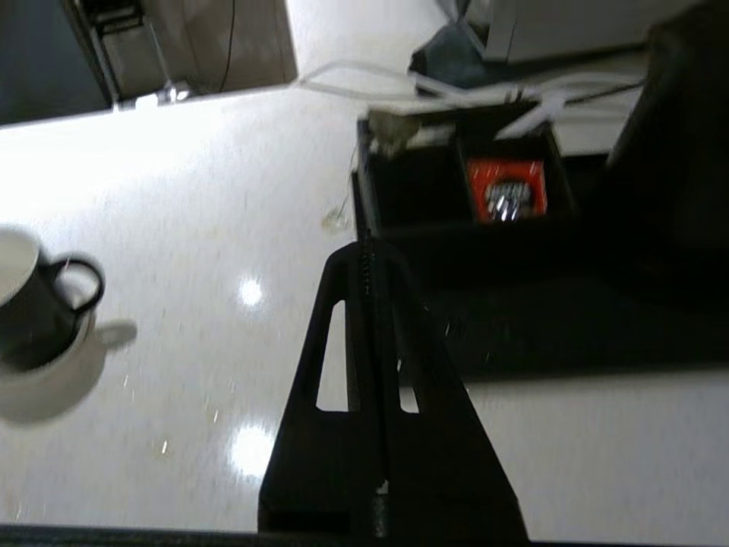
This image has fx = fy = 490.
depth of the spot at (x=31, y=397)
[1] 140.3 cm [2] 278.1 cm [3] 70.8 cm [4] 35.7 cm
4
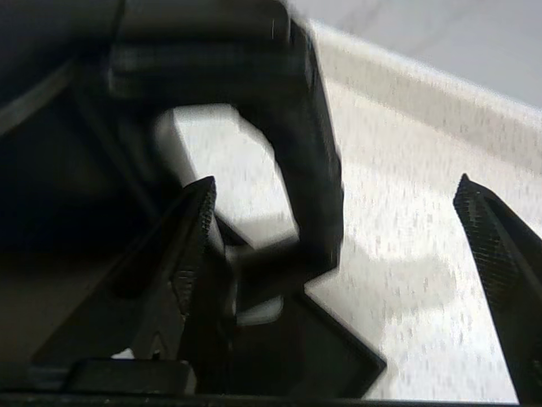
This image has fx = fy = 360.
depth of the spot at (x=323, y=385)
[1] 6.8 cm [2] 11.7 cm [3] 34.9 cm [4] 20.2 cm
4
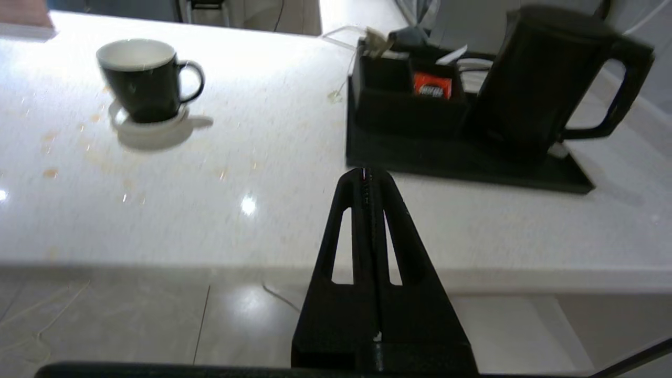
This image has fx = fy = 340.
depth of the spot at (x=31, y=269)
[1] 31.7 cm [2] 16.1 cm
1
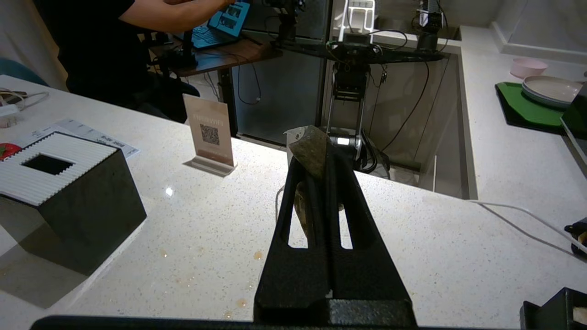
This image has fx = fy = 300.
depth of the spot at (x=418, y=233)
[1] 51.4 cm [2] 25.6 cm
1
